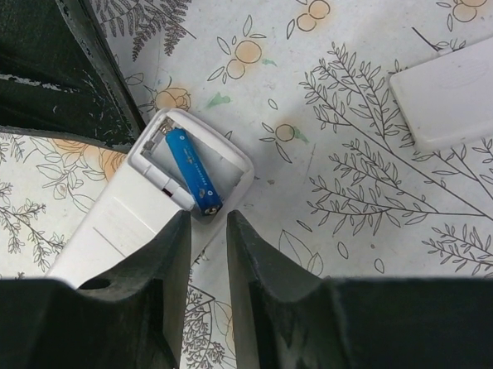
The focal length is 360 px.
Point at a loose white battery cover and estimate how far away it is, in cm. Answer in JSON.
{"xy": [472, 88], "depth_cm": 13.9}
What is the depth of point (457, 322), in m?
0.031
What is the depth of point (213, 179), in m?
0.161
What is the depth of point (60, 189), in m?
0.195
